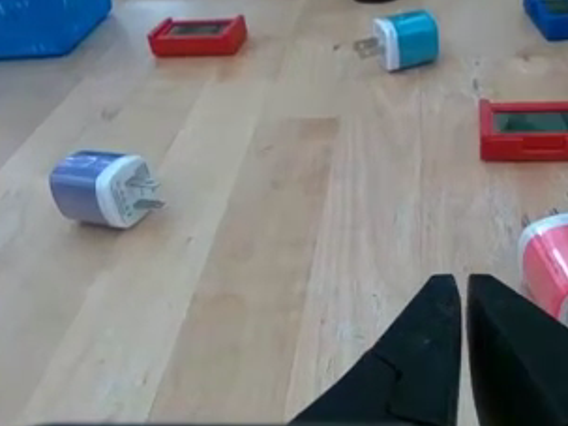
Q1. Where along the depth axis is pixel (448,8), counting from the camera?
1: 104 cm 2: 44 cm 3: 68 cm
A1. 2

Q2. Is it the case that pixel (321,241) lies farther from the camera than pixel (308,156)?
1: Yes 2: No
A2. 2

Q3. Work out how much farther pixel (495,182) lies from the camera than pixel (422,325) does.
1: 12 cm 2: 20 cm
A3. 2

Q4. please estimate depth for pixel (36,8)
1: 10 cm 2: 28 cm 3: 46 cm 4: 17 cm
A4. 3

